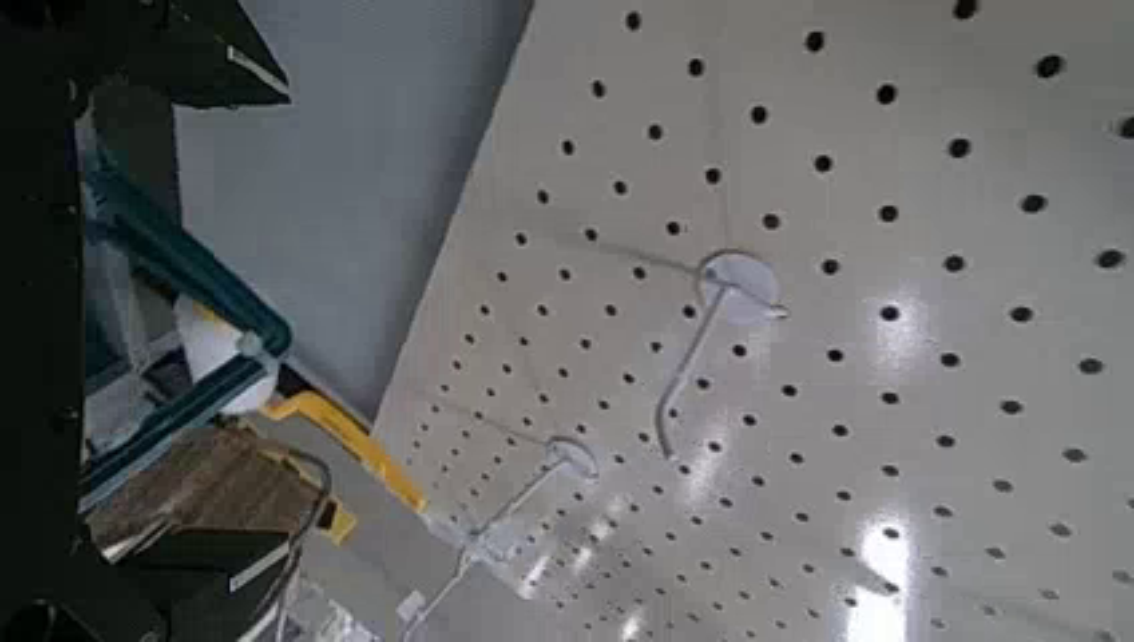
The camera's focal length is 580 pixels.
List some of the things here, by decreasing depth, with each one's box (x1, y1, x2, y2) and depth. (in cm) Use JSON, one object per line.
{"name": "yellow plastic handle", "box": [262, 391, 428, 514], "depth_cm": 31.6}
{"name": "white round object", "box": [174, 297, 278, 415], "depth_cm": 28.2}
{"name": "white metal hook", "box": [655, 251, 789, 460], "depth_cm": 24.6}
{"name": "white round object", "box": [698, 251, 786, 324], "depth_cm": 24.6}
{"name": "white pegboard", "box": [377, 0, 1134, 642], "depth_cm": 24.2}

